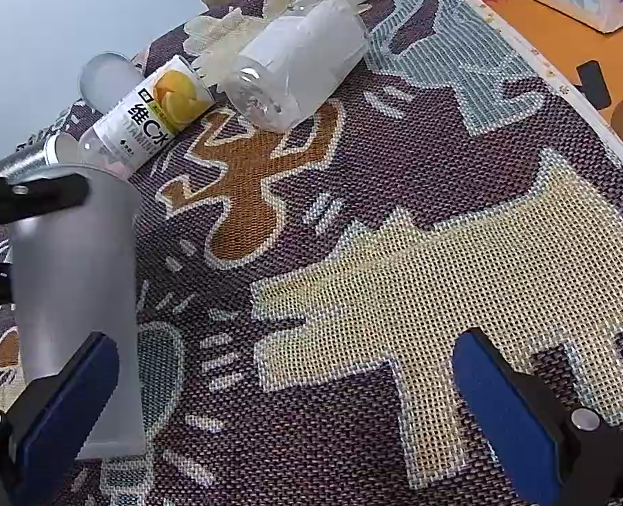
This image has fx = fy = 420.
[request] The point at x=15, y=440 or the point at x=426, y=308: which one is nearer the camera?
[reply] The point at x=15, y=440
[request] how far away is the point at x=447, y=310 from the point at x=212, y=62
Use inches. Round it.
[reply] 17in
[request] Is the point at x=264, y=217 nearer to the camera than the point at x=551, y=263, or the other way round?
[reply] The point at x=551, y=263
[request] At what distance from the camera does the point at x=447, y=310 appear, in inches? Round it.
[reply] 7in
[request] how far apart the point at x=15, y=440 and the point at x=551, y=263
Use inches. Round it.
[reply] 7in
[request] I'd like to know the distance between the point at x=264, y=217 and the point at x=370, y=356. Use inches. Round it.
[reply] 5in
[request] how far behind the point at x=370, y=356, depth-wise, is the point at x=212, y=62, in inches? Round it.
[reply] 11in
